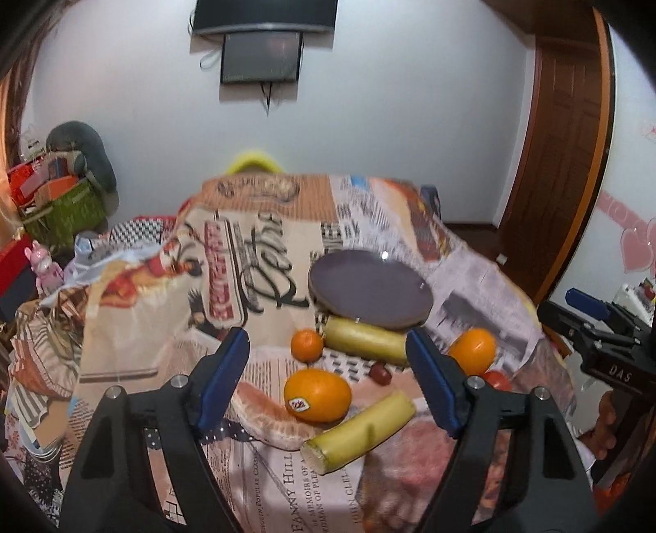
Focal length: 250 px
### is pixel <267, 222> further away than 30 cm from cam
yes

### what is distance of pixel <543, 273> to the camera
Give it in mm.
1487 mm.

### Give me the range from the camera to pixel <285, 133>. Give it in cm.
Roughly 121.9 cm from the viewpoint.

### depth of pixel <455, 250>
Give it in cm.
Depth: 52.2 cm.

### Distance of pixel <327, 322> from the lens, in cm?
Approximately 29.3 cm.

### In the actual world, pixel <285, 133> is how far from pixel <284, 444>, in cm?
Estimated: 136.9 cm.

